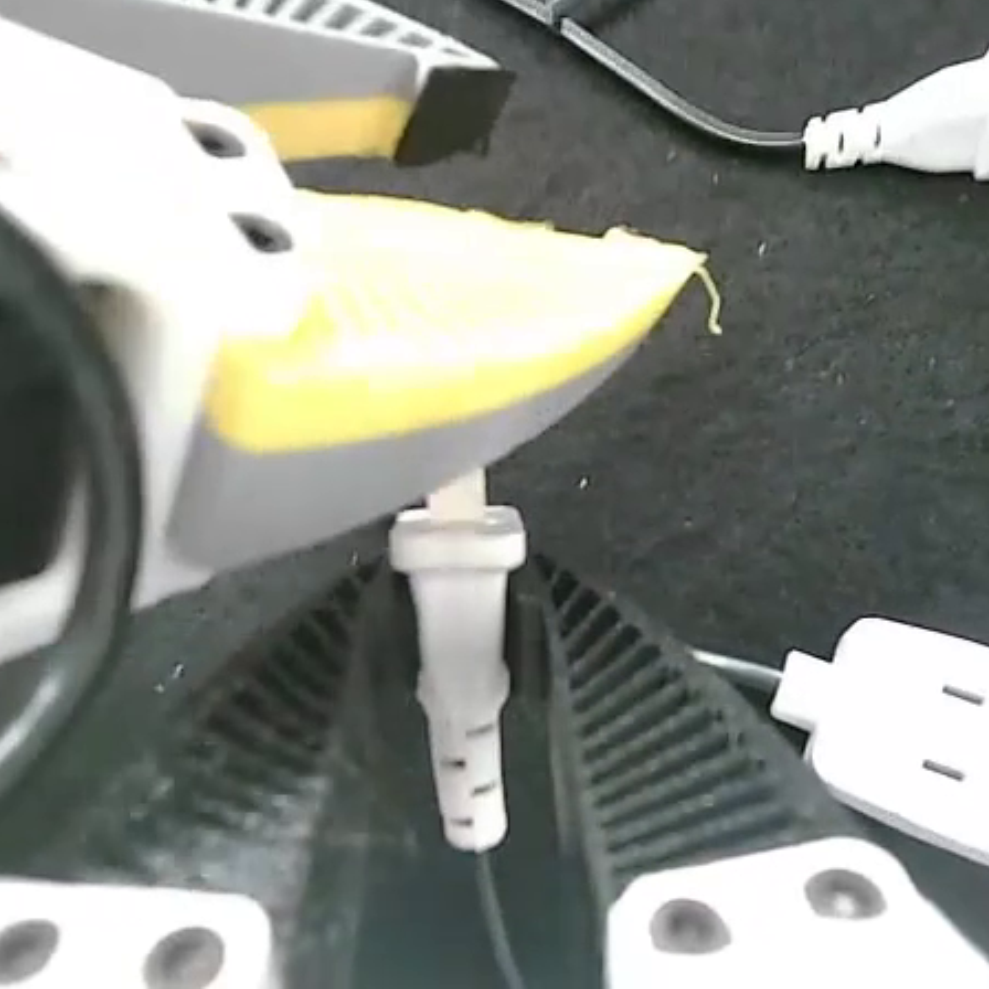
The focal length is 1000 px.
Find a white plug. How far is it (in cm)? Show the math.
Position in the image: (950, 122)
Edges: (934, 73), (976, 178)
Apparent span = sqrt((976 - 934)^2 + (178 - 73)^2) = 113 px
Actual span: about 2.3 cm
Distance = focal length * actual span / apparent span = 1000 * 2.3 / 113 = 20.4 cm
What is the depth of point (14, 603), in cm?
7.3
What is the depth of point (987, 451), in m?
0.18
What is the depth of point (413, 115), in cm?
12.1
